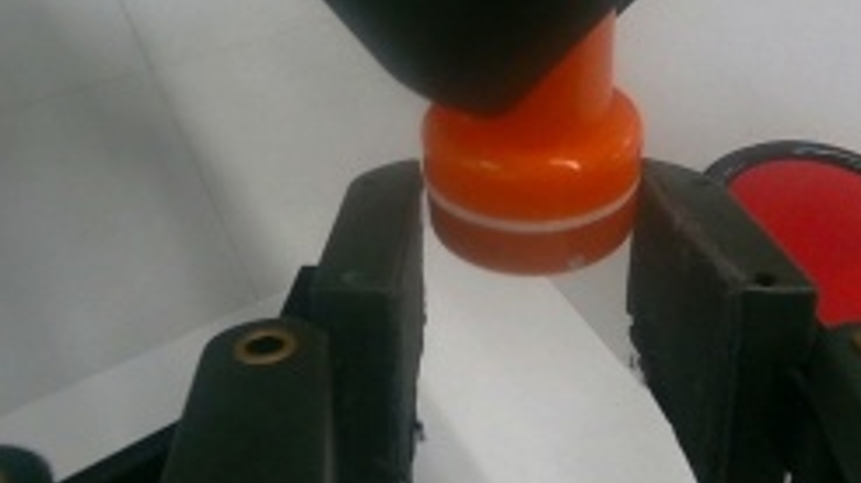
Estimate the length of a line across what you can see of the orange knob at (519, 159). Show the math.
Actual size ~ 2.2 cm
Edges: (429, 182), (640, 130)
Apparent size = sqrt((640 - 429)**2 + (182 - 130)**2) = 217 px
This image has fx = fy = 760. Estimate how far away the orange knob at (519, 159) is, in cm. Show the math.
Distance = focal length * actual size / apparent size = 760 * 2.2 / 217 = 7.7 cm
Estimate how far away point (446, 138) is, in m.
0.074
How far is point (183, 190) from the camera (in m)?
0.198
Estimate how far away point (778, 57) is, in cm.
25.1
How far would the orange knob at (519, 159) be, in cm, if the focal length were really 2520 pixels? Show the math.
Distance = focal length * actual size / apparent size = 2520 * 2.2 / 217 = 25.5 cm
